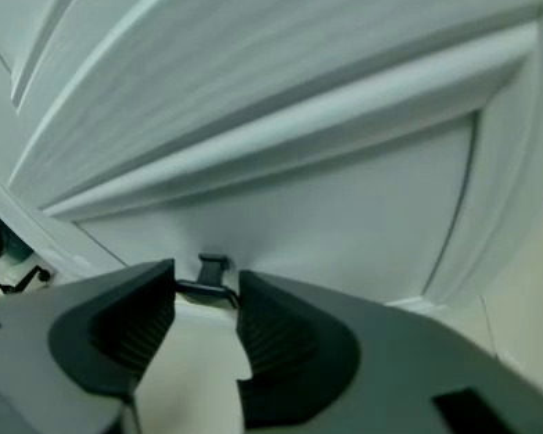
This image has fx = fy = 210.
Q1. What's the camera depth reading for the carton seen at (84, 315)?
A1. no carton visible

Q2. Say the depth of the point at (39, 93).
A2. 5.2 cm

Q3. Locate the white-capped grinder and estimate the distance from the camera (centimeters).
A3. not in frame

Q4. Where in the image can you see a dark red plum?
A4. not in this picture

